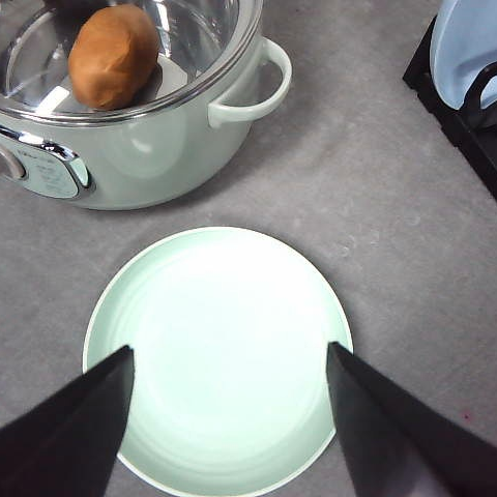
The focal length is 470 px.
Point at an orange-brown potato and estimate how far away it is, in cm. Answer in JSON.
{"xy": [113, 54], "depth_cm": 35.5}
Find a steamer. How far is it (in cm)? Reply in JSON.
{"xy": [129, 136], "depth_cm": 30.8}
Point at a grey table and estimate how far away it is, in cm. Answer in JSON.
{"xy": [387, 238], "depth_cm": 41.7}
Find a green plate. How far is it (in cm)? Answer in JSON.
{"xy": [216, 312], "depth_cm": 38.4}
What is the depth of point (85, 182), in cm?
34.1
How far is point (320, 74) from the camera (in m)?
0.483
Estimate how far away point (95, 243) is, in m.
0.407
